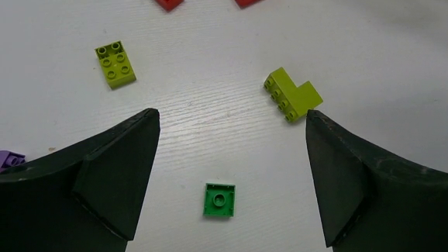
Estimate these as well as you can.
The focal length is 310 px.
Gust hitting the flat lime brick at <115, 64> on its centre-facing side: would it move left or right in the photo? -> left
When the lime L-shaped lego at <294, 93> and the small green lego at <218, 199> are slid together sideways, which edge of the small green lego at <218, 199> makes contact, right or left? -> right
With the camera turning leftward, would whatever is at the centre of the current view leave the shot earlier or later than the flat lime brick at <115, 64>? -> earlier
